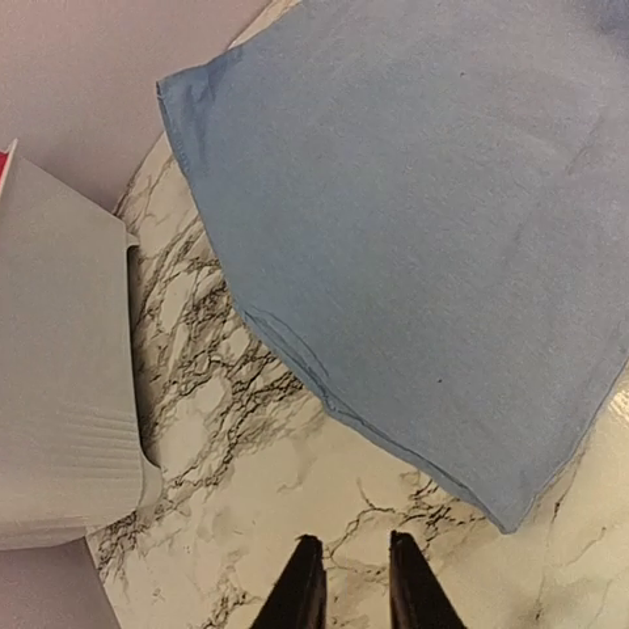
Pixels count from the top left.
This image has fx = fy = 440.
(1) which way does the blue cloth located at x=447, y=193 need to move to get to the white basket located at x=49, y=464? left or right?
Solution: Left
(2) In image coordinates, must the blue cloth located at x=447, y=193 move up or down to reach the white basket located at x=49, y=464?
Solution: Down
